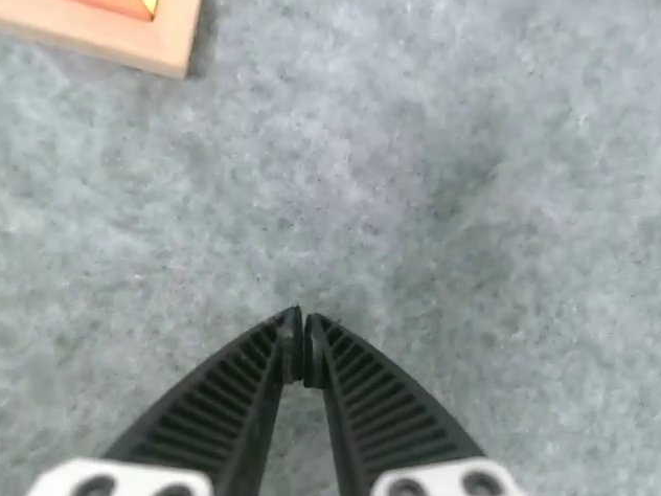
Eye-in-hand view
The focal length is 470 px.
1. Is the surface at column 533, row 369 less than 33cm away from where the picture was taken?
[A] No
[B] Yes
B
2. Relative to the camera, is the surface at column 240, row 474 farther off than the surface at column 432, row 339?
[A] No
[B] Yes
A
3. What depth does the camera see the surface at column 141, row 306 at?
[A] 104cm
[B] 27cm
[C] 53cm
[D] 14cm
D
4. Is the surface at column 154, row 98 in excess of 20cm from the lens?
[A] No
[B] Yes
A
